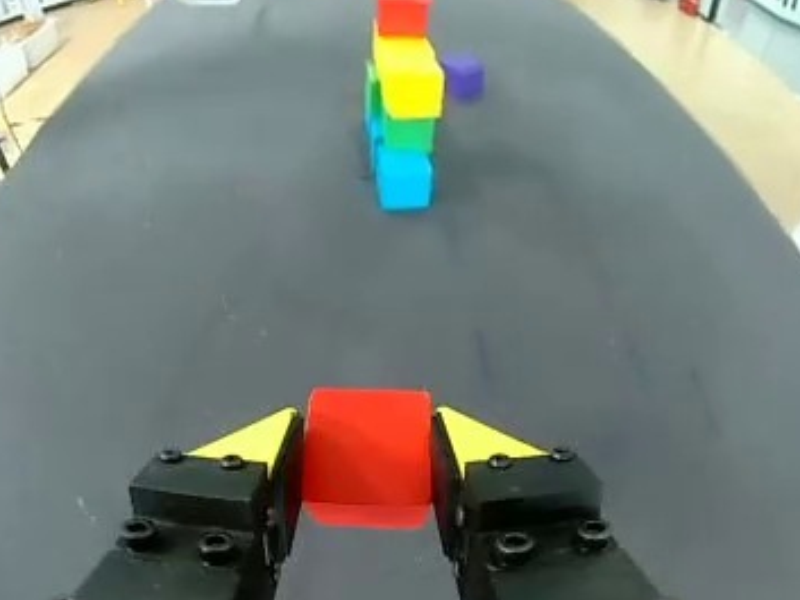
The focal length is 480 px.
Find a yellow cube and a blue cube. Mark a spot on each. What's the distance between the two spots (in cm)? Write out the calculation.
Yellow cube: pixel (406, 66), depth: about 25.9 cm
Blue cube: pixel (402, 173), depth: about 29.0 cm
Difference in the image plane: about 5.8 cm
Depth difference = 29.0 - 25.9 = 3.1 cm
Straight-line distance = sqrt(difference in the image plane^2 + depth difference^2) = sqrt(5.8^2 + 3.1^2) = 6.6 cm
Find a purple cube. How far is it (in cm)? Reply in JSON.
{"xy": [463, 71], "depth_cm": 39.1}
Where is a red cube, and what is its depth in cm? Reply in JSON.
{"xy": [402, 3], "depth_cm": 27.2}
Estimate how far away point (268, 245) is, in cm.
28.0
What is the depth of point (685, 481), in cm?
17.4
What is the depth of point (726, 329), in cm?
23.5
